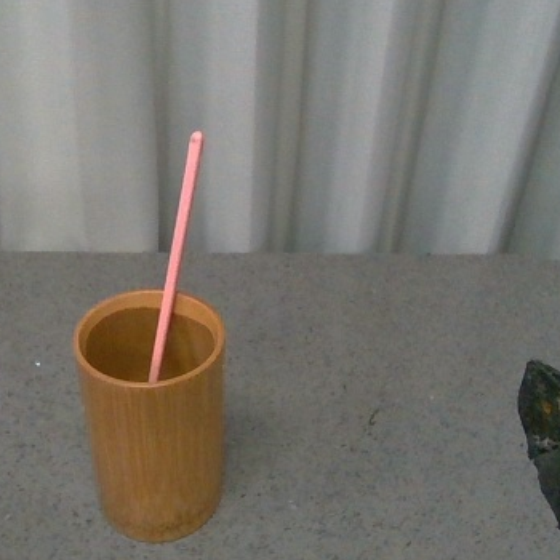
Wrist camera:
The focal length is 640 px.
How wide must the gripper open to fit around the holder in centimeters? Roughly is fine. Format: JSON

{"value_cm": 8}

What's the physical length of the holder in centimeters? Roughly is fine. Format: JSON

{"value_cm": 15}

